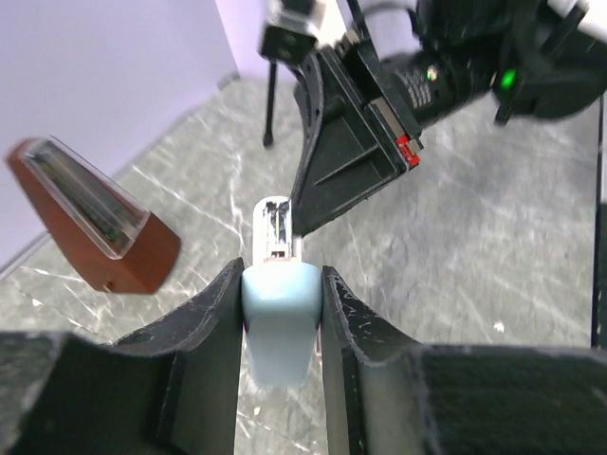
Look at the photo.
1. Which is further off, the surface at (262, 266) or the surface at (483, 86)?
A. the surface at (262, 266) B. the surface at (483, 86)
B
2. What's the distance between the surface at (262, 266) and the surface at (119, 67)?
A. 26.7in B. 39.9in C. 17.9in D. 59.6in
A
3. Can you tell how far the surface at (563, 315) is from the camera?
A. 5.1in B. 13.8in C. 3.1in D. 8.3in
B
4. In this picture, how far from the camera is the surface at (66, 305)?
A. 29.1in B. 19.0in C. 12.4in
B
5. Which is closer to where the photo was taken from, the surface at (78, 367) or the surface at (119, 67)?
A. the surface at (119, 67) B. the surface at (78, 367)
B
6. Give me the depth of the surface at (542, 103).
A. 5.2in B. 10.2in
B
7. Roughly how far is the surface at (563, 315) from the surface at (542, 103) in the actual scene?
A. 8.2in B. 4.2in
A
